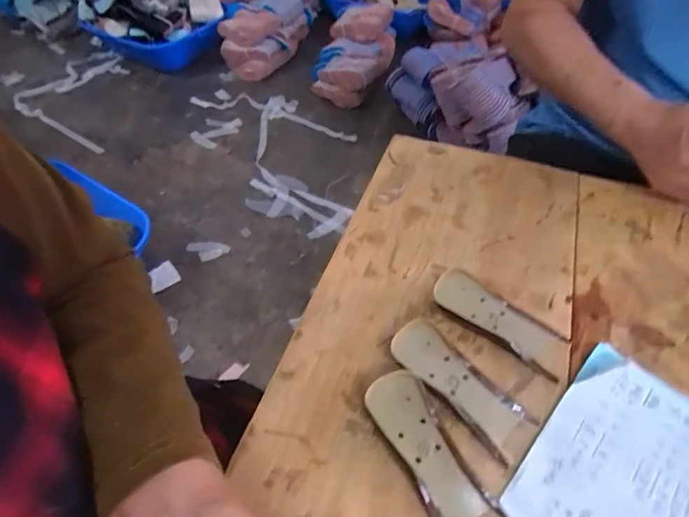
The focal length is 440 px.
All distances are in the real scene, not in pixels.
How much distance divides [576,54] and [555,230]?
307mm

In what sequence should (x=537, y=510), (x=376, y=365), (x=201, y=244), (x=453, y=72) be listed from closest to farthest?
(x=537, y=510) → (x=376, y=365) → (x=201, y=244) → (x=453, y=72)

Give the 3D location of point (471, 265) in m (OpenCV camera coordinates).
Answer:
(0.127, 0.007, 0.435)

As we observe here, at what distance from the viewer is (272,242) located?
1.395 meters

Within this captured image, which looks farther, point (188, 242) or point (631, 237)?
point (188, 242)

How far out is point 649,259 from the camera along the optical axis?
1.456 feet

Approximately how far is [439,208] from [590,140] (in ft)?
1.326

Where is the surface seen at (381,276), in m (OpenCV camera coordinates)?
(0.036, 0.018, 0.431)

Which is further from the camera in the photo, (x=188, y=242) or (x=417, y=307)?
(x=188, y=242)

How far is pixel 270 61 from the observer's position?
6.028ft

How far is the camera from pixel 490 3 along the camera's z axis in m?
2.117

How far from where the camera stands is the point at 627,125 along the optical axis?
49.9 cm

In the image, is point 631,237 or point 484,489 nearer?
point 484,489

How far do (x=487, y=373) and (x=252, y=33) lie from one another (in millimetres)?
1922

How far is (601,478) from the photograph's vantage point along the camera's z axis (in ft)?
1.048

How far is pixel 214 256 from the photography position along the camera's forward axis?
1372 mm

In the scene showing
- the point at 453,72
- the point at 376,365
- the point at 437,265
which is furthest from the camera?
the point at 453,72

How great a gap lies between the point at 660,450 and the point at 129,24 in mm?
2219

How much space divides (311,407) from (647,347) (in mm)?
300

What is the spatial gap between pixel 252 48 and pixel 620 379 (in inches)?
75.61

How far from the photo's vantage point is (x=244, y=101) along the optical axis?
1.839 metres

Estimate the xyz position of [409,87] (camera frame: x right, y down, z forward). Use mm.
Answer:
(250, -661, 1687)

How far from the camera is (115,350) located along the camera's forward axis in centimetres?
26.0
